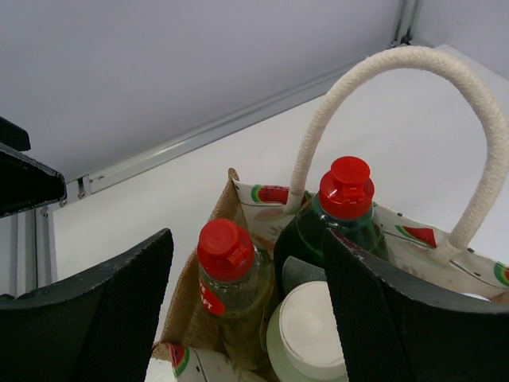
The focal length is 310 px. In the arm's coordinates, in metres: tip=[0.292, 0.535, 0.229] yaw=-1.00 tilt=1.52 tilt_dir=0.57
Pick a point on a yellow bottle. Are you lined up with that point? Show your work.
Yellow bottle: pixel (228, 274)
Spot straight below the gripper: (249, 247)
Error right in the picture ≈ -0.012 m
Error up in the picture ≈ -0.010 m
Picture right, in the arm's axes = (cos(yaw), sin(yaw)) = (cos(-1.00), sin(-1.00)) = (0.540, -0.841)
Picture up, in the arm's axes = (-sin(yaw), cos(yaw)) = (0.841, 0.540)
Move = error right · picture right + error up · picture up = -0.012 · (0.540, -0.841) + (-0.010) · (0.841, 0.540) = (-0.015, 0.005) m
Goal = tip + move = (0.292, 0.535) + (-0.015, 0.005) = (0.277, 0.540) m
Length of the move = √((-0.015)² + 0.005²) = 0.016 m
Lined up (within 0.02 m)? 0.016 < 0.02, so yes
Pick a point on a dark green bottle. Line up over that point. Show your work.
Dark green bottle: pixel (338, 216)
Spot straight below the gripper: (249, 247)
Error right in the picture ≈ 0.050 m
Error up in the picture ≈ 0.022 m
Picture right, in the arm's axes = (cos(yaw), sin(yaw)) = (cos(-1.00), sin(-1.00)) = (0.540, -0.841)
Picture up, in the arm's axes = (-sin(yaw), cos(yaw)) = (0.841, 0.540)
Move = error right · picture right + error up · picture up = 0.050 · (0.540, -0.841) + 0.022 · (0.841, 0.540) = (0.046, -0.030) m
Goal = tip + move = (0.292, 0.535) + (0.046, -0.030) = (0.338, 0.505) m
Length of the move = √(0.046² + (-0.030)²) = 0.055 m
Lined up already (within 0.02 m)? 0.055 ≥ 0.02, so no
